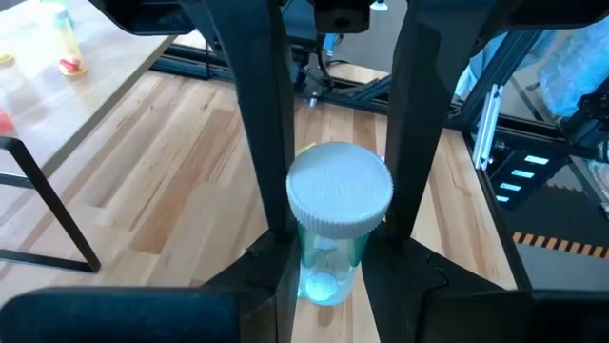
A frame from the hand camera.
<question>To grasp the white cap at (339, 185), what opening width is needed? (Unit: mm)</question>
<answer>The white cap at (339, 185): about 26 mm.</answer>
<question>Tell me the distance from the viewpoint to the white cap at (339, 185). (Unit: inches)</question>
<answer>It's about 3.0 in away.</answer>
